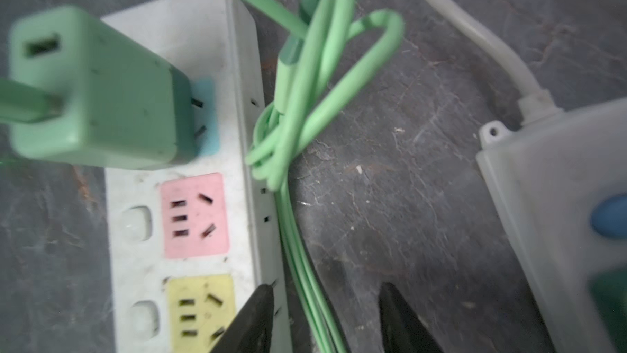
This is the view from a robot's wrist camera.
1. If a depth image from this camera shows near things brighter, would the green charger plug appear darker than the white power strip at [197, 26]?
no
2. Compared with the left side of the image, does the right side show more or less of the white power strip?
less
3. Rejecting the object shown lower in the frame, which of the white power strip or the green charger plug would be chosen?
the white power strip
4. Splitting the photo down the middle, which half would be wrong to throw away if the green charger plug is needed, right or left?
left
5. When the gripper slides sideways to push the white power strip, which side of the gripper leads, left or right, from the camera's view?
left
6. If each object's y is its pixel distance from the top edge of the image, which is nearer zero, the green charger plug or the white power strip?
the white power strip
